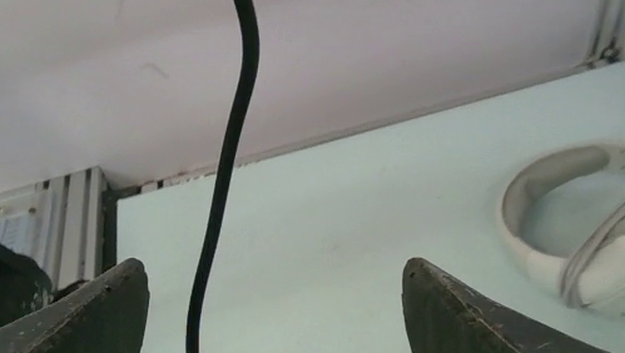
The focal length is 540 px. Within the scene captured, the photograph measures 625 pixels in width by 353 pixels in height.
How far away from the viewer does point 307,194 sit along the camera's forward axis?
62.9 centimetres

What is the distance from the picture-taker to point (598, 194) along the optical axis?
1.877ft

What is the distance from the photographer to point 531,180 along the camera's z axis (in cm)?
54.5

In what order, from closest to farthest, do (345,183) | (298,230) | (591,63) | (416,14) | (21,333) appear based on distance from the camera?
(21,333) < (298,230) < (345,183) < (416,14) < (591,63)

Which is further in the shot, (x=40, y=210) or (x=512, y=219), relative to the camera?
(x=40, y=210)

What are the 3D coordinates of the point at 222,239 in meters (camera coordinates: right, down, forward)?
(-0.101, 0.071, 0.593)

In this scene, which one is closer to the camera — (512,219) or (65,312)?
(65,312)

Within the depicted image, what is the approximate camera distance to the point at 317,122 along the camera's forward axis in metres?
0.77

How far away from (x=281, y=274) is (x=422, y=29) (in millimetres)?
382

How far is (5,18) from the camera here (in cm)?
57.5

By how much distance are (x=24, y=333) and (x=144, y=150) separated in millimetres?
667

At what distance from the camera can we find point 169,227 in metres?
0.62

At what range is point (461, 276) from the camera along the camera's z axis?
20.42 inches

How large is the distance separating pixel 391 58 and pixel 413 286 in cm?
63.3

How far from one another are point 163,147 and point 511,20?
1.636ft

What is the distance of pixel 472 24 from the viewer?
73.7 centimetres

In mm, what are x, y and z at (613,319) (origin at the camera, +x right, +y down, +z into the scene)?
(252, 121, 464)

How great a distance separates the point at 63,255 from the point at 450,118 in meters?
0.50

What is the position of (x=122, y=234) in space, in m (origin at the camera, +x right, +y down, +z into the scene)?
(-0.226, 0.069, 0.621)

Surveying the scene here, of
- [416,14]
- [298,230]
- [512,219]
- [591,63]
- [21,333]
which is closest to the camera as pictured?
[21,333]

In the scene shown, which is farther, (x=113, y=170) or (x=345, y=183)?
(x=113, y=170)

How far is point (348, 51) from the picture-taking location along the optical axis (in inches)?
28.16

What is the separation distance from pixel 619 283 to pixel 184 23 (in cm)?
51.1
